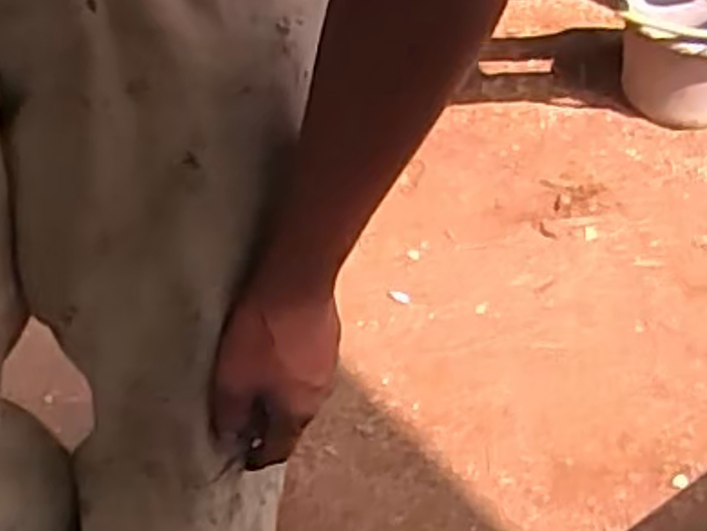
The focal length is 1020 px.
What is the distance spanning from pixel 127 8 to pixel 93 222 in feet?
0.439

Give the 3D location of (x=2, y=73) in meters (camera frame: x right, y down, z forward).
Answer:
(-0.173, -0.095, 0.513)

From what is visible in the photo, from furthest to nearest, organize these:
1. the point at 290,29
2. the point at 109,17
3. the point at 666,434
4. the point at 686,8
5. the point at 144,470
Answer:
the point at 686,8, the point at 666,434, the point at 144,470, the point at 290,29, the point at 109,17

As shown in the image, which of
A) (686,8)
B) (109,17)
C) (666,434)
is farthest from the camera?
(686,8)

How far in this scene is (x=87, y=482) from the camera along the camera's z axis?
2.558 feet

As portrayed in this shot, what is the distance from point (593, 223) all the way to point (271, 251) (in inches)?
42.94

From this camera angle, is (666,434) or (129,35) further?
(666,434)

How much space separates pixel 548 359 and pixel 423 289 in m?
0.206

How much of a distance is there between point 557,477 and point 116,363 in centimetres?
73.3

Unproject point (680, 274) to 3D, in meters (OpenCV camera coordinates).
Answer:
(0.503, 0.014, 1.540)

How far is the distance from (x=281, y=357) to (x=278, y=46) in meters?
0.180

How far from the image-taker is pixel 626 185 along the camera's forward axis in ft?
5.500

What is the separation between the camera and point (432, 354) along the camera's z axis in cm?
137.2

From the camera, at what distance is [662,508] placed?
120.6cm

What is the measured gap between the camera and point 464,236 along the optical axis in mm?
1581

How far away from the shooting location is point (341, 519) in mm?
1165

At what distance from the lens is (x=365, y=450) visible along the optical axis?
123.2 centimetres

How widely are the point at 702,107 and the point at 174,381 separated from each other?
143.7 centimetres

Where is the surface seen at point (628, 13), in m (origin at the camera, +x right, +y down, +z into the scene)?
(0.483, -0.443, 1.751)

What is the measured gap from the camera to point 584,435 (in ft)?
4.205

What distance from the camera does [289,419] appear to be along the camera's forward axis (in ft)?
2.121

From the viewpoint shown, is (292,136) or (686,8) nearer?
(292,136)

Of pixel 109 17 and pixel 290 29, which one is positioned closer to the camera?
pixel 109 17
